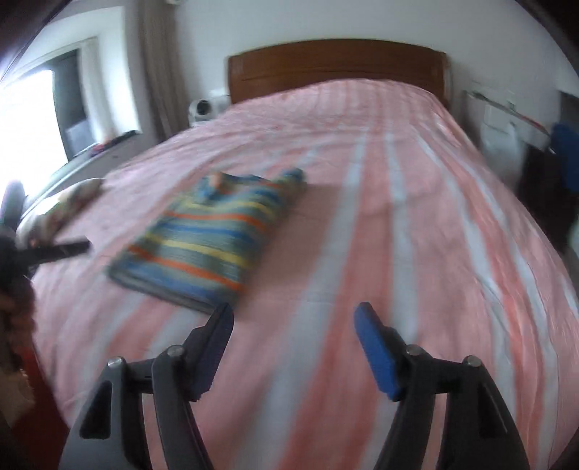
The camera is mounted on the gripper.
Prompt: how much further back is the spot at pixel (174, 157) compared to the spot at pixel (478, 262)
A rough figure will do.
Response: The gap is 44 cm.

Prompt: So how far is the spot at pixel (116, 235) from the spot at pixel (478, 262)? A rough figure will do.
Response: Looks like 51 cm.

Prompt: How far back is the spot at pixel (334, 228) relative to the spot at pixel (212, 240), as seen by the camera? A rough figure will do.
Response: 4 cm.

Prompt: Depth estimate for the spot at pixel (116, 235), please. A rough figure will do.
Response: Around 29 cm.

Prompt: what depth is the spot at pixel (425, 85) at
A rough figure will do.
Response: That's 108 cm.

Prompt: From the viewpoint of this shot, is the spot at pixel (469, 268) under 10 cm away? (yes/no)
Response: No

